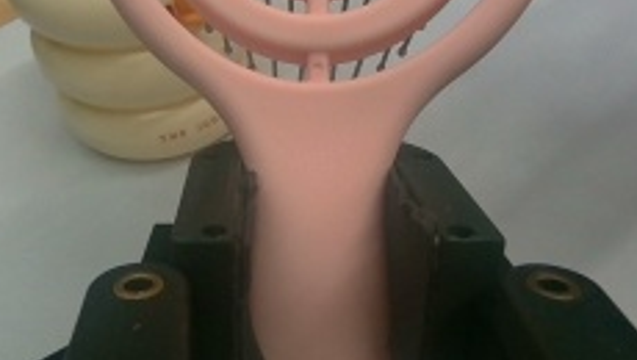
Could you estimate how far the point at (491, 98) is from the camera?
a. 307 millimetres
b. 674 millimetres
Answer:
a
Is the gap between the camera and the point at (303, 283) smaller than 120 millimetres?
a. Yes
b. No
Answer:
a
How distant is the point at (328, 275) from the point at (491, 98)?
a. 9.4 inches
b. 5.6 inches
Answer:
a
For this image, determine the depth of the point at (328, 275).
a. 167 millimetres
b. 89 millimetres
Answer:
b
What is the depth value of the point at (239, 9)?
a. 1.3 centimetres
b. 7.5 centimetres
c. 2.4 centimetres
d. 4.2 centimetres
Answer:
b
